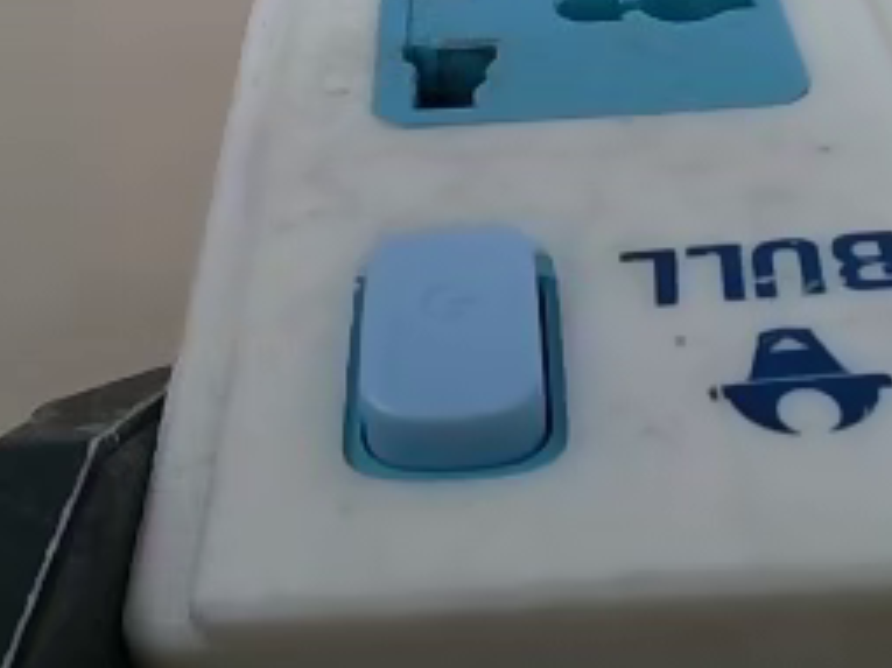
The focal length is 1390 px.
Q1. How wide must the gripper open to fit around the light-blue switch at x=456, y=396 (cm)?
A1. 1.0 cm.

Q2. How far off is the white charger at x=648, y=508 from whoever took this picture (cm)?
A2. 7.1 cm.

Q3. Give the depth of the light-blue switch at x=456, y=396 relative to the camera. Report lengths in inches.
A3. 2.9 in.

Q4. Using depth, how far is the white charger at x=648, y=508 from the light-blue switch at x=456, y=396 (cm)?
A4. 1.2 cm.

